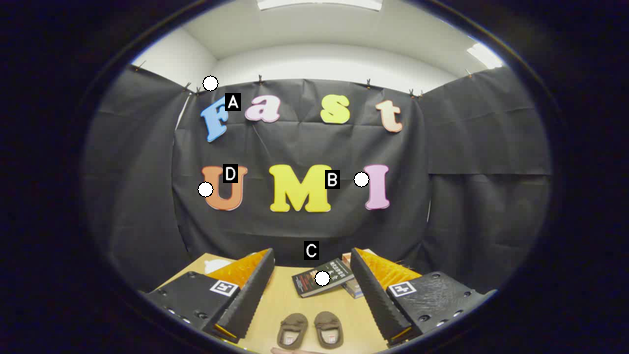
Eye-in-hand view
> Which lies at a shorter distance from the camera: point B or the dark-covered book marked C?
the dark-covered book marked C
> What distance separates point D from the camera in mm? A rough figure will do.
861 millimetres
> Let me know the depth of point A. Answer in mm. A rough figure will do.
938 millimetres
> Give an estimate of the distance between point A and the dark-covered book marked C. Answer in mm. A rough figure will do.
1911 millimetres
